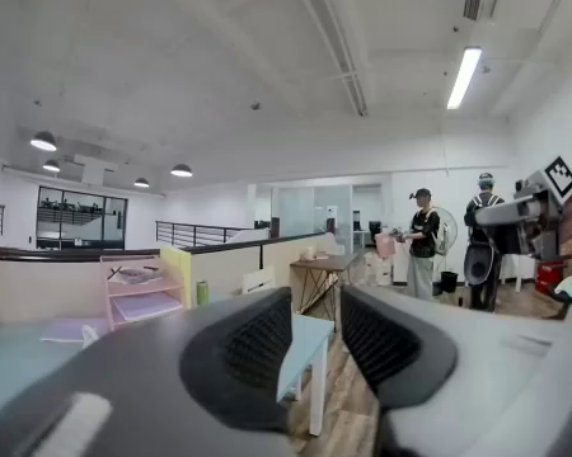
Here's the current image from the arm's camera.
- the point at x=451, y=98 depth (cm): 163.0
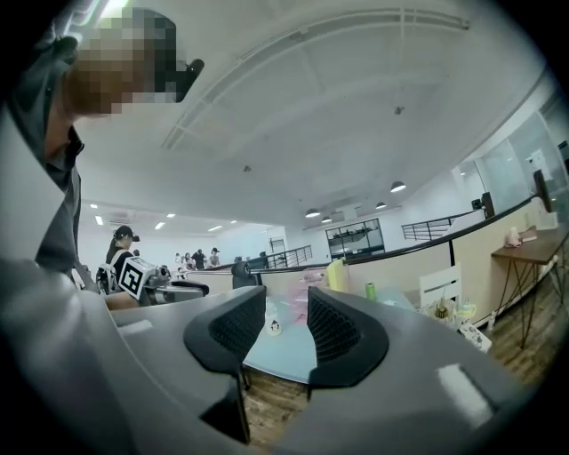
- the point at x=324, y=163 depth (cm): 384.4
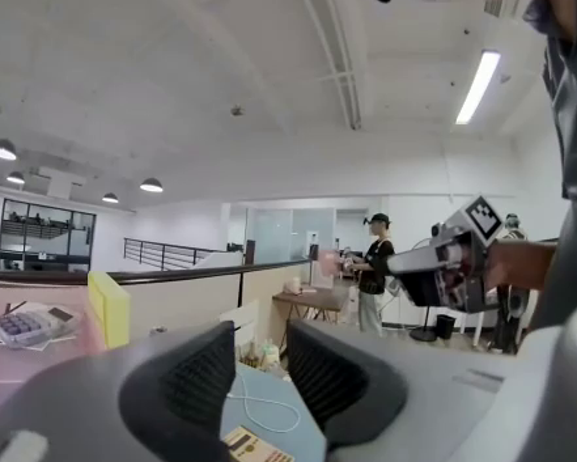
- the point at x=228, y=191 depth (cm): 425.0
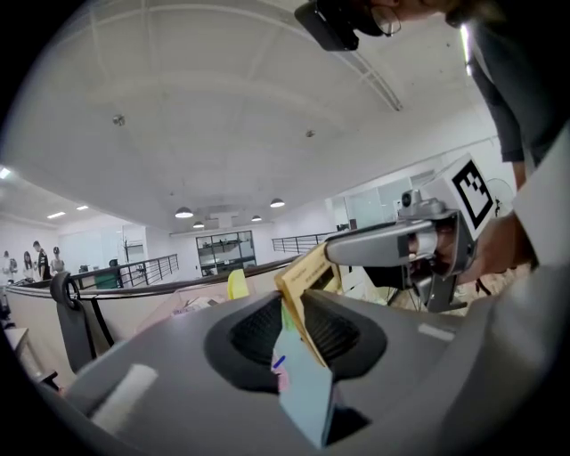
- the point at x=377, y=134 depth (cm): 250.3
